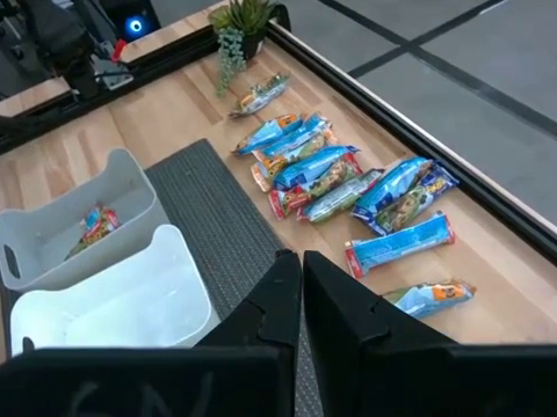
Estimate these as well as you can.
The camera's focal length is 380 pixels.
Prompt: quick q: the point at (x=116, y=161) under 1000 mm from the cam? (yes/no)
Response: yes

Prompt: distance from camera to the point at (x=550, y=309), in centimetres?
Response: roughly 38.6 cm

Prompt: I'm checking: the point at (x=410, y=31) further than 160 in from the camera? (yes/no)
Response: no

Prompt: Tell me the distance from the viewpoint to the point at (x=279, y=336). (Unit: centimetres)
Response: roughly 6.1 cm

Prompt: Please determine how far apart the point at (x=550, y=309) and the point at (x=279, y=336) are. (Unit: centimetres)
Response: roughly 43.4 cm

